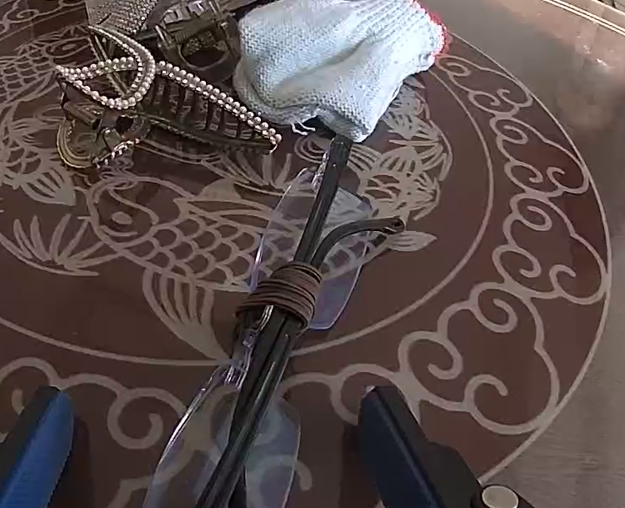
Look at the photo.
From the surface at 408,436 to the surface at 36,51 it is 248 mm.
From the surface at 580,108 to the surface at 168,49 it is 221 mm.
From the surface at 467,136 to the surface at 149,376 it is 164 mm.
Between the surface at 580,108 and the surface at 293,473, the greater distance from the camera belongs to the surface at 580,108.
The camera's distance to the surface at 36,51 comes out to 223 mm.
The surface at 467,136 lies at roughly 215 mm from the camera.
